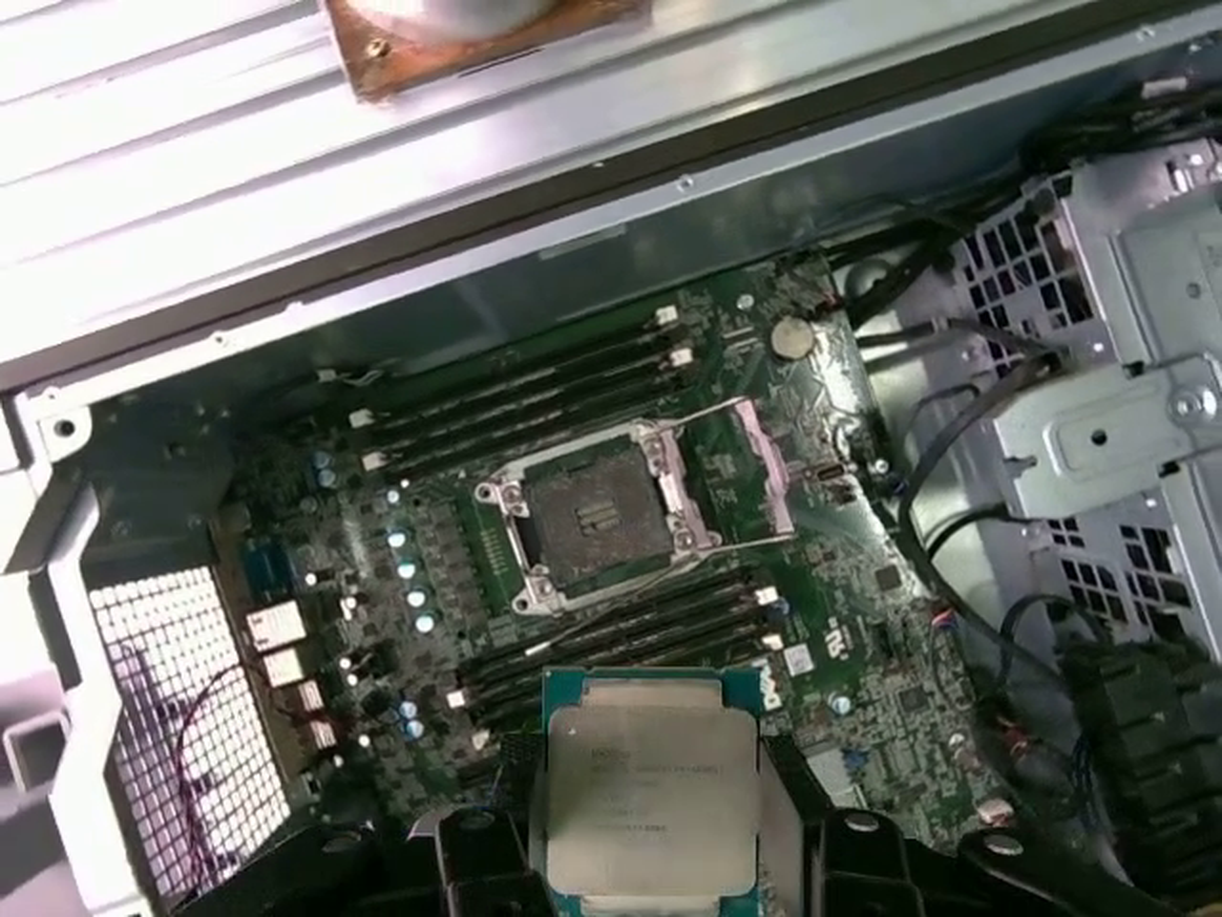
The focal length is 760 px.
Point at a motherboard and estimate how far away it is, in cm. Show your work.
Position in the image: (634, 486)
Edges: (291, 707), (892, 544)
Size in the image = √((892 - 291)² + (707 - 544)²) = 623 px
Real size ≈ 28.9 cm
Depth = focal length × real size / size in the image = 760 × 28.9 / 623 = 35.3 cm
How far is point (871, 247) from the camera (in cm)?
37.5
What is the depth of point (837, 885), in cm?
9.6
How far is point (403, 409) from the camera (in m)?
0.355
